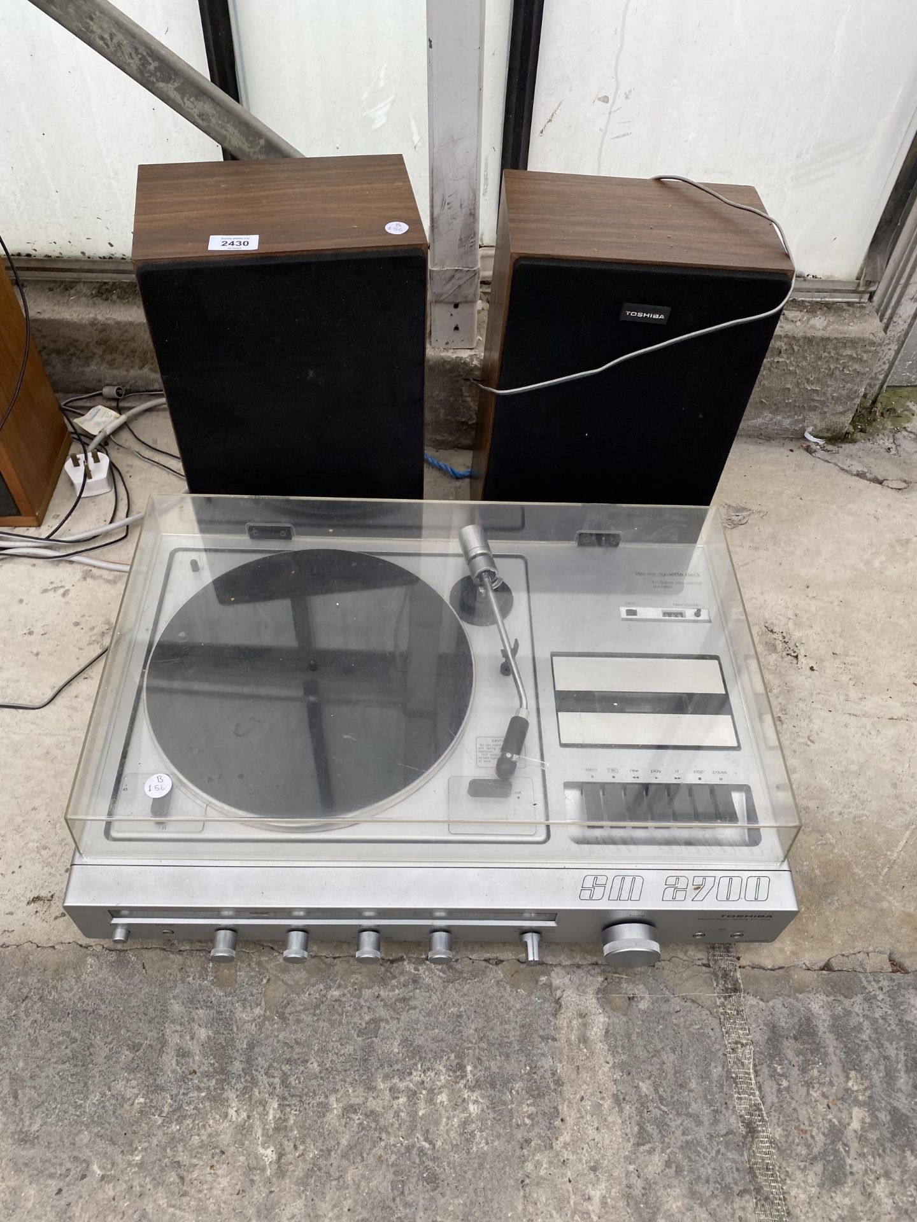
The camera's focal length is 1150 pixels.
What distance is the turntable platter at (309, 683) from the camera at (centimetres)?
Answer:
96.1 centimetres
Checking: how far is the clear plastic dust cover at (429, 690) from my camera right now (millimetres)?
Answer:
963 millimetres
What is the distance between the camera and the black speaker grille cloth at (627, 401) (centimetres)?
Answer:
106.9 centimetres
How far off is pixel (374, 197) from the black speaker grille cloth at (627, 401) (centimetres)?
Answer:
29.6 centimetres
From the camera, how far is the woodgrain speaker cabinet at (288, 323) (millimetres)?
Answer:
998 millimetres
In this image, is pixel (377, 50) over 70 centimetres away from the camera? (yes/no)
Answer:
yes
